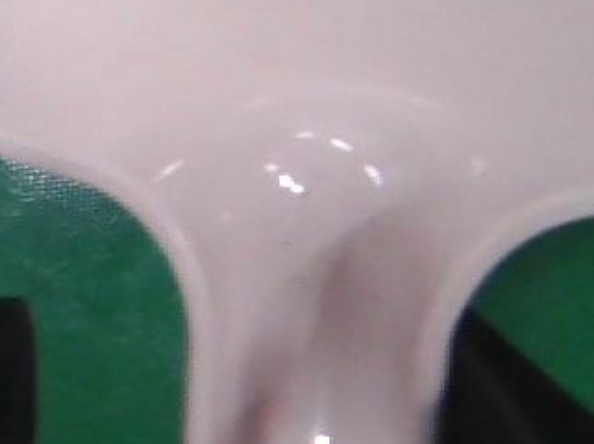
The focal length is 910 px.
How far is the spot at (89, 4) from me, looking through this camera, in millimetres?
about 126 millimetres
How far is the spot at (561, 169) from me, looking through this camera, in millimetres?
about 107 millimetres
How far is the spot at (182, 339) from me, looking through this camera, in millimetres?
about 188 millimetres
How far is the spot at (376, 84) from me, looking through this camera, in millimetres?
about 121 millimetres
How far is the spot at (348, 121) from me, looking through this camera, in millimetres?
about 117 millimetres
How far is the spot at (437, 322) from me, looking through this camera, in millimetres?
about 106 millimetres
In this picture, how far from the camera is the spot at (356, 393), in millimetres?
about 104 millimetres
